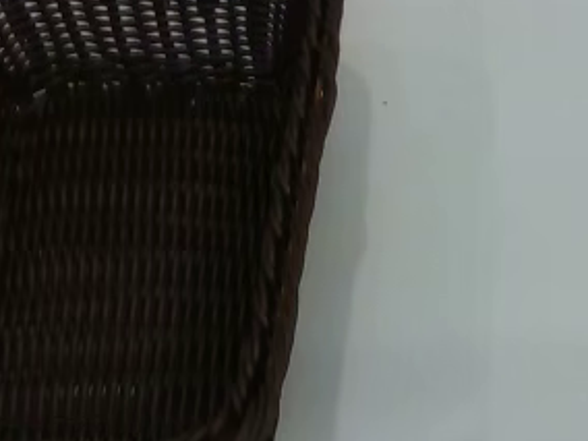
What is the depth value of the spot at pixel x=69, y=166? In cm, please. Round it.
Roughly 63 centimetres from the viewpoint.

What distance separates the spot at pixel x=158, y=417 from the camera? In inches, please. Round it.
21 inches or so.

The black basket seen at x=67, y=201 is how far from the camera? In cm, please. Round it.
Roughly 62 centimetres.

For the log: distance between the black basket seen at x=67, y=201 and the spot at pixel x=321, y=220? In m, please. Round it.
Best guess: 0.12 metres.

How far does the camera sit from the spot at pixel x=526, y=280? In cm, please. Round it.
Somewhere near 57 centimetres.

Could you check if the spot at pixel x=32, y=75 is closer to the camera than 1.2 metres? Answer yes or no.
yes

